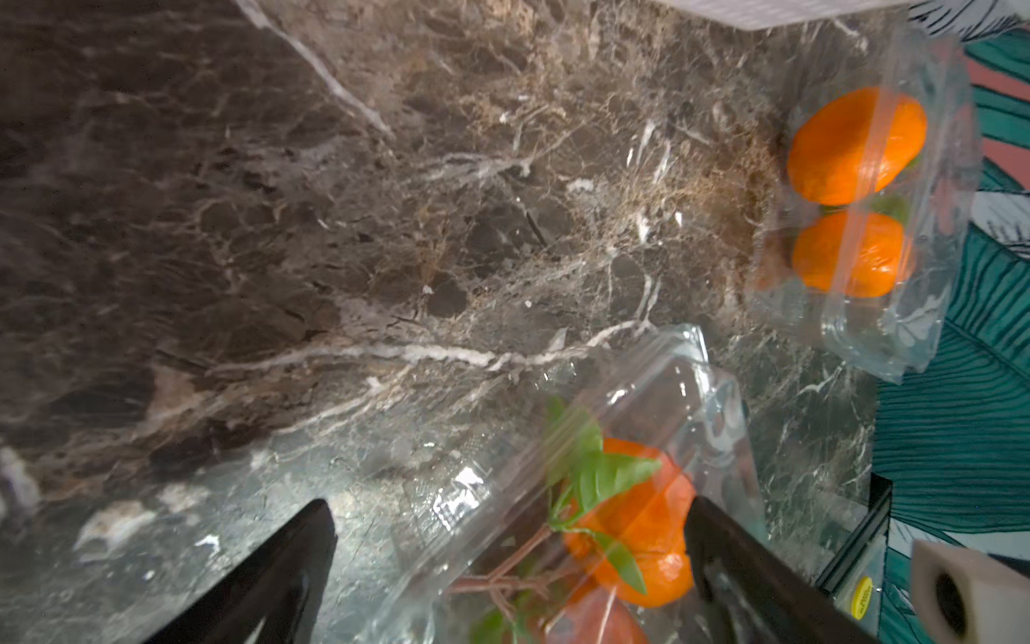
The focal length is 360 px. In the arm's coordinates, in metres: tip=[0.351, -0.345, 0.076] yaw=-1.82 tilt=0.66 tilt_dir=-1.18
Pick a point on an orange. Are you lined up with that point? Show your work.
Orange: at (828, 148)
Where the gripper would land, going straight down: (430, 436)
Gap right in the picture ≈ 0.240 m
Gap up in the picture ≈ 0.131 m
Picture right, in the arm's axes = (cos(yaw), sin(yaw)) = (cos(-1.82), sin(-1.82)) = (-0.247, -0.969)
Picture up, in the arm's axes = (-sin(yaw), cos(yaw)) = (0.969, -0.247)
Move = gap right × picture right + gap up × picture up = 0.240 × (-0.247, -0.969) + 0.131 × (0.969, -0.247) = (0.068, -0.265) m
Target = tip + move = (0.351, -0.345) + (0.068, -0.265) = (0.419, -0.610) m
Length of the move = √(0.068² + (-0.265)²) = 0.274 m
Lined up (within 0.02 m)? 0.274 ≥ 0.02, so no
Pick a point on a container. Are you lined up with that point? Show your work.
Container: at (860, 247)
Where the gripper would land, going straight down: (430, 436)
Gap right in the picture ≈ 0.214 m
Gap up in the picture ≈ 0.073 m
Picture right, in the arm's axes = (cos(yaw), sin(yaw)) = (cos(-1.82), sin(-1.82)) = (-0.247, -0.969)
Picture up, in the arm's axes = (-sin(yaw), cos(yaw)) = (0.969, -0.247)
Move = gap right × picture right + gap up × picture up = 0.214 × (-0.247, -0.969) + 0.073 × (0.969, -0.247) = (0.018, -0.225) m
Target = tip + move = (0.351, -0.345) + (0.018, -0.225) = (0.369, -0.570) m
Length of the move = √(0.018² + (-0.225)²) = 0.226 m
Lined up (within 0.02 m)? 0.226 ≥ 0.02, so no
